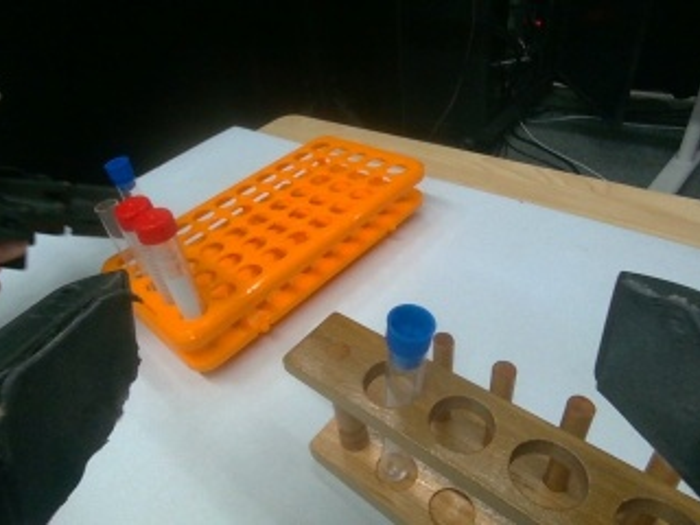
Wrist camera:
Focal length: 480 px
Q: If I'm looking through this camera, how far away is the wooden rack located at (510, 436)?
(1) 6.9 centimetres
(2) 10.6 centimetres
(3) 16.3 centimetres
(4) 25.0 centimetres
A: (3) 16.3 centimetres
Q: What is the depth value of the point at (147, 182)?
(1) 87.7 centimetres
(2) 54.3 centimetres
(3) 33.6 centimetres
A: (2) 54.3 centimetres
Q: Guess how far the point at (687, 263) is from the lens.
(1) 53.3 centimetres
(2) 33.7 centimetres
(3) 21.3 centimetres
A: (2) 33.7 centimetres
